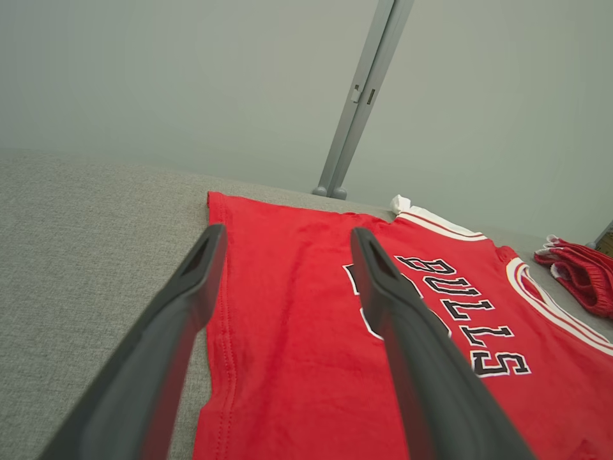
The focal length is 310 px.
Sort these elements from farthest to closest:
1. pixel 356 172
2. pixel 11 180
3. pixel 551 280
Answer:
pixel 356 172, pixel 551 280, pixel 11 180

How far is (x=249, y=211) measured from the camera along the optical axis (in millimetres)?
334

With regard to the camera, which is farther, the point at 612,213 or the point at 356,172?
the point at 612,213

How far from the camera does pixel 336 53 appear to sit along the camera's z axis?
0.630 m

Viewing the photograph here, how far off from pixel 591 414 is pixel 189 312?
32.9 cm

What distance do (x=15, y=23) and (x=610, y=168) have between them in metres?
1.491

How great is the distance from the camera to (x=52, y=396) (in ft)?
0.518

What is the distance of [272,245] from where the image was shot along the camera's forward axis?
29.8 cm

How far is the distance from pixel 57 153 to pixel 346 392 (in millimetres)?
436

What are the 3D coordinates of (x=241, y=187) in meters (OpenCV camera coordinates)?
(-0.090, -0.060, 0.429)

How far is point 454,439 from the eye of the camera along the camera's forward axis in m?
0.052

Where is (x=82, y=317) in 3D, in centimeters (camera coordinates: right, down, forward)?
(-15.0, 5.9, 19.7)

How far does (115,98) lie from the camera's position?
1.955ft

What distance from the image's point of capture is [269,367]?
0.199 metres

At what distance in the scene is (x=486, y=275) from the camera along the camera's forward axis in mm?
378

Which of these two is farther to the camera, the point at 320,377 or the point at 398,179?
the point at 398,179

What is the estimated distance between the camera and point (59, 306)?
7.76 inches

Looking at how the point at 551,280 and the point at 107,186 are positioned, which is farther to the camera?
the point at 551,280

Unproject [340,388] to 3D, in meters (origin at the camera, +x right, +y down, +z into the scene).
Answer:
(0.023, 0.105, 0.213)

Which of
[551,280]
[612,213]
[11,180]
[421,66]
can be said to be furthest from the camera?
[612,213]

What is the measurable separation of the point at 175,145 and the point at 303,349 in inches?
23.68

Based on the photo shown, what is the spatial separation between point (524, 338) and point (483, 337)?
0.157ft

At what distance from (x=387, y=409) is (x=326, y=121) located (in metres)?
0.616
